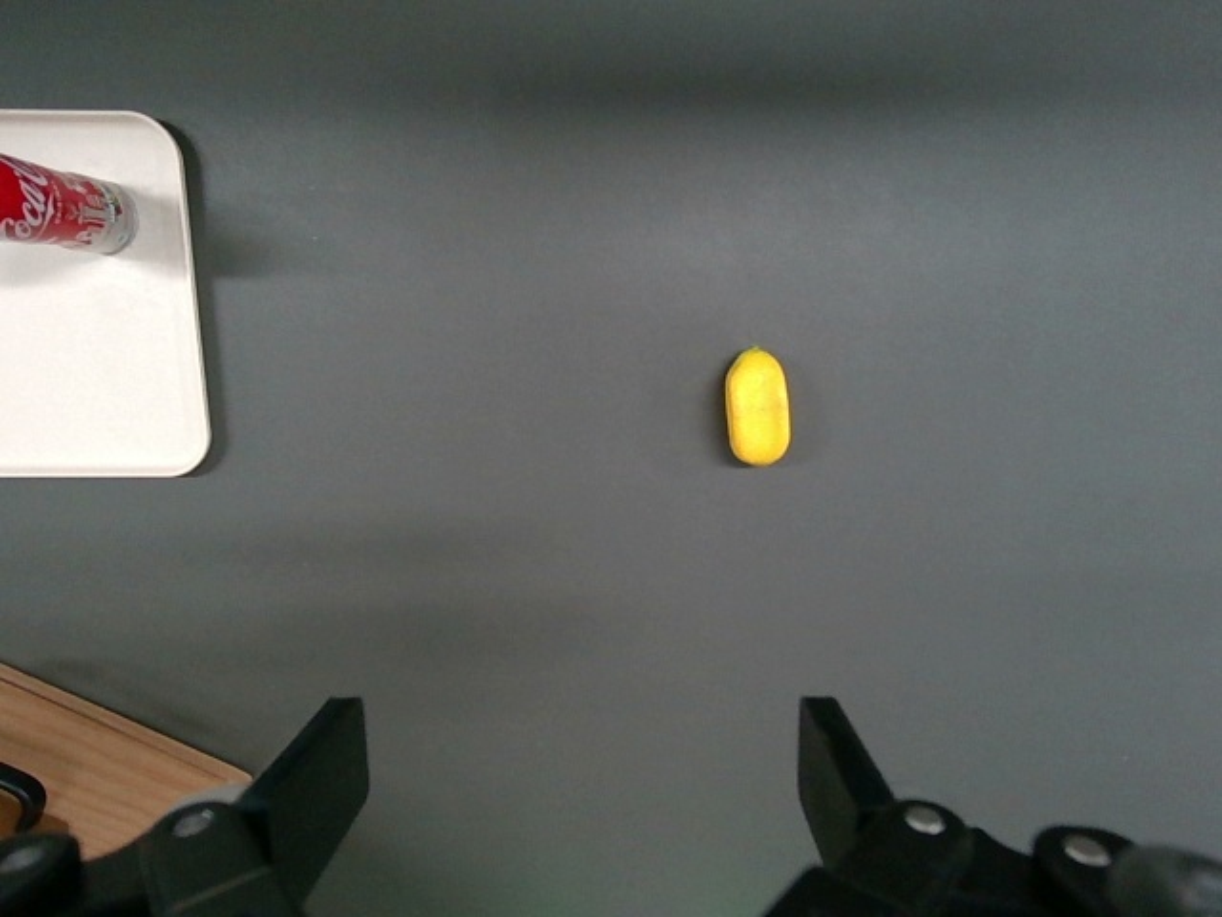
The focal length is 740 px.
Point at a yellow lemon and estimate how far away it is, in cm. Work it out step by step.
Location: (758, 407)
Edges: (753, 346), (761, 466)
Apparent size = √((761 − 753)² + (466 − 346)²) = 120 px
Actual size ≈ 8.8 cm
Depth = focal length × actual size / apparent size = 740 × 8.8 / 120 = 54.3 cm
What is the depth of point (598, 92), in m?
0.529
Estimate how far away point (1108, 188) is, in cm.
55.1
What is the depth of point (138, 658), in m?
0.599
